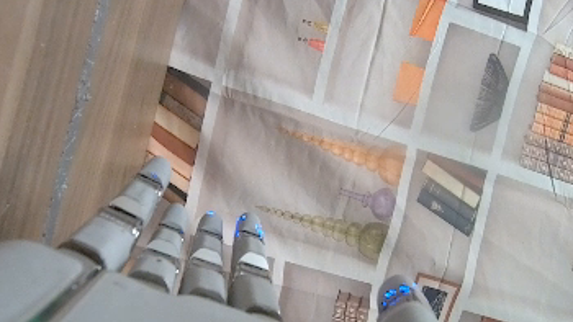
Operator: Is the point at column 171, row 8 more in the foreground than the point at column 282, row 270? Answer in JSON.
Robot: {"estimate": true}
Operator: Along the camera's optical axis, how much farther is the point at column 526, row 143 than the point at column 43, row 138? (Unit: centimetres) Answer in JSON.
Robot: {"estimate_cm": 40.6}
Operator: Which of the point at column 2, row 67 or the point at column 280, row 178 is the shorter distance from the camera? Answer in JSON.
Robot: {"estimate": "point at column 2, row 67"}
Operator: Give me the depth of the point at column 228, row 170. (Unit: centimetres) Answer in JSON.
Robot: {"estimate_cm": 53.4}
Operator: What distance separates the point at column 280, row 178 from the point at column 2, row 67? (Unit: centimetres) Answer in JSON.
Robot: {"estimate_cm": 40.8}
